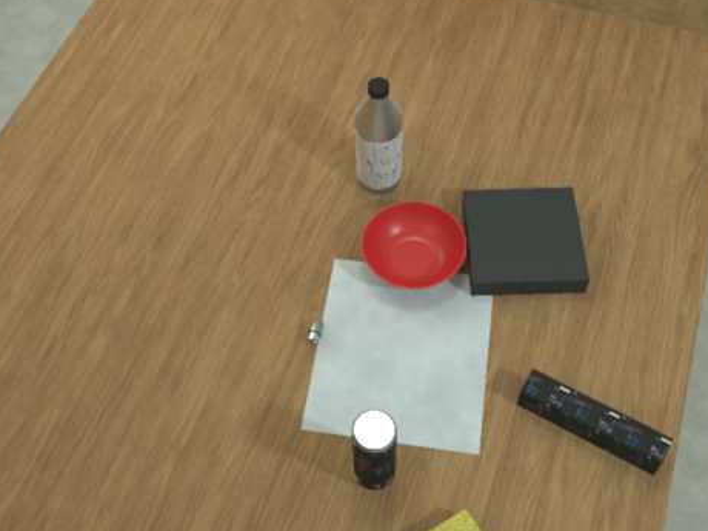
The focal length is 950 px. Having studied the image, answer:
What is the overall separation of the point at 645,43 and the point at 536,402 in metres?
0.721

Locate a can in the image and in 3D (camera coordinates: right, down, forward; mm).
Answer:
(374,450), at (24, 211, 1086)

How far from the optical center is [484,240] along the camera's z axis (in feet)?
4.443

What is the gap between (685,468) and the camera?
6.196 ft

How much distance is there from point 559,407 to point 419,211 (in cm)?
35.8

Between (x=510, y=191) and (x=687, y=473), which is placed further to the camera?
(x=687, y=473)

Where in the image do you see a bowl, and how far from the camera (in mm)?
[413, 245], 1391 mm

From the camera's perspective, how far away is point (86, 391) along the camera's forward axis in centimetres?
128.0

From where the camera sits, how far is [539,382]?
4.013ft

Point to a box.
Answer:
(594, 422)

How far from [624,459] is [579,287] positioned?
24.9 cm

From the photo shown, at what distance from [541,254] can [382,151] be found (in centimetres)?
26.8

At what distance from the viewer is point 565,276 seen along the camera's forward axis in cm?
131.9

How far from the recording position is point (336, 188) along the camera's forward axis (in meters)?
1.457

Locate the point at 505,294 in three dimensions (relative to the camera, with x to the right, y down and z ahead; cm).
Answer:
(21.4, 4.1, 134.5)

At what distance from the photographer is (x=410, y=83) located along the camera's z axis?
1.571 meters

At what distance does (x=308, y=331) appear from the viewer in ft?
4.296

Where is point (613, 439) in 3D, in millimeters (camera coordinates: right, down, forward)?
(321, 215, 1183)
